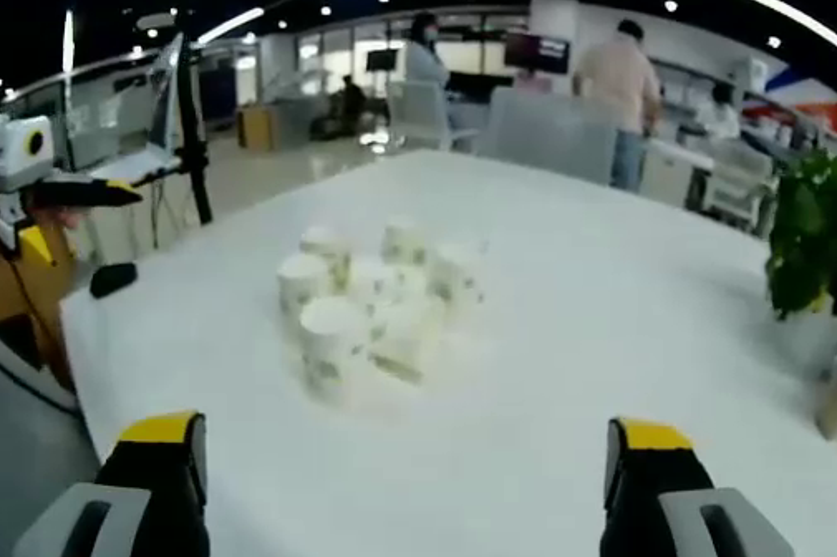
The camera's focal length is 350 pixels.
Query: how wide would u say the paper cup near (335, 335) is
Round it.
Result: 5 cm
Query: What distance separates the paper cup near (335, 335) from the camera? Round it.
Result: 26 cm
